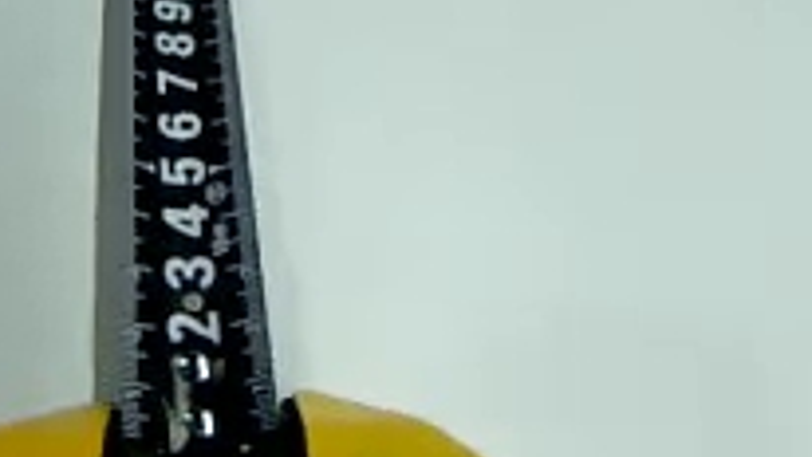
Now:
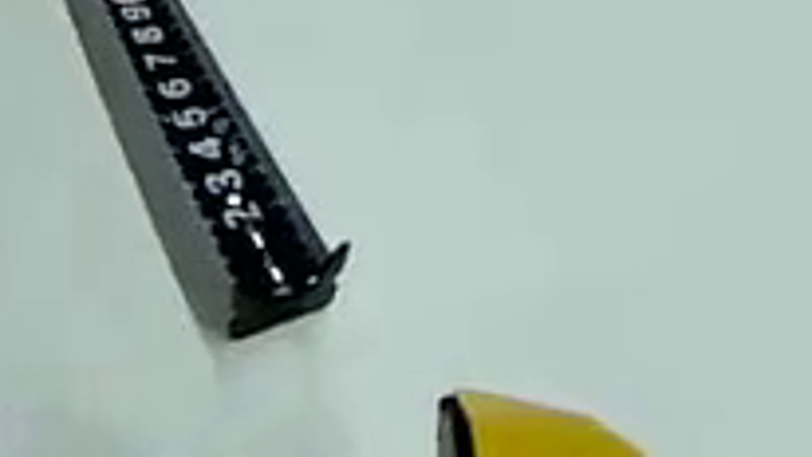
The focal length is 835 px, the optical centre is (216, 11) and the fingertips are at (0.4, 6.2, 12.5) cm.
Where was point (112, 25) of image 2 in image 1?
[134, 21]
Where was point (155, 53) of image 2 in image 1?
[175, 70]
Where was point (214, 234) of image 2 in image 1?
[144, 289]
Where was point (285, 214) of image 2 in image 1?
[241, 288]
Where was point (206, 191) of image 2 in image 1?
[165, 239]
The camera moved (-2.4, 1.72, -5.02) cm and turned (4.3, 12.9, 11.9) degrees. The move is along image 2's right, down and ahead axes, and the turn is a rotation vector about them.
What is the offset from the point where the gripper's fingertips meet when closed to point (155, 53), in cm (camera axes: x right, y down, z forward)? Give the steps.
Match in image 1: (175, 70)
Lens distortion: small
With the camera's turn undone = (175, 70) rotated by (-4.3, -12.9, -11.9) degrees = (2, 164)
Disparity in x = 2 - 155 = -153 px
Pixels from centre = 2 - 216 = -214 px
Depth = (focal length * move right - pixels from centre * move ahead) / disparity = (835 * (-2.4) - (-214) * (-5.02)) / (-153) = (-2004 - 1074.28) / (-153) = -3078.28 / (-153) = 20.1 cm
Right of the camera = (x - centre x) * depth / focal length = (155 - 216) * 20.1 / 835 = -1.5 cm
Down from the camera = (y - centre y) * depth / focal length = (53 - 11) * 20.1 / 835 = 1.0 cm
Offset = (right, down, depth) - fingertips = (-1.5, 1.0, 20.1) - (0.4, 6.2, 12.5) = (-1.9, -5.2, 7.6) cm
Between the fingers? no
